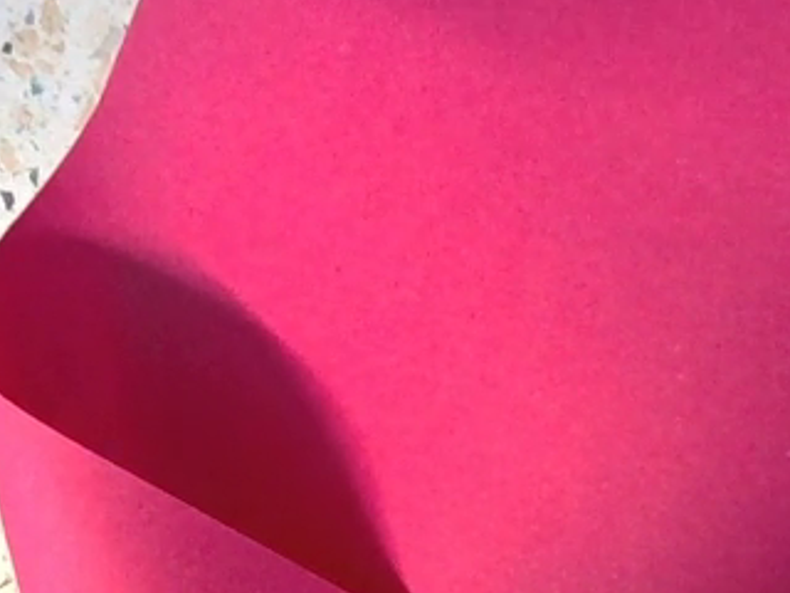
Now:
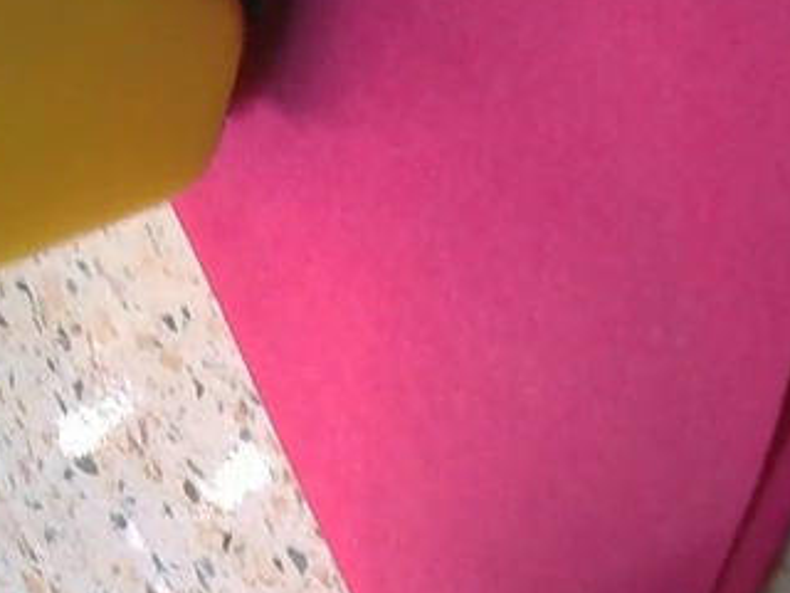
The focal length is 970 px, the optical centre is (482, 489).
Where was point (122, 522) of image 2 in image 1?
out of view
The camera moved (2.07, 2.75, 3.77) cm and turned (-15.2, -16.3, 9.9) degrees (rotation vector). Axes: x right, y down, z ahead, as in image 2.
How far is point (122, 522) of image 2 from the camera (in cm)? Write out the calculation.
In image 1: out of view, so can't triangulate
Depth by eye ≈ 11.7 cm
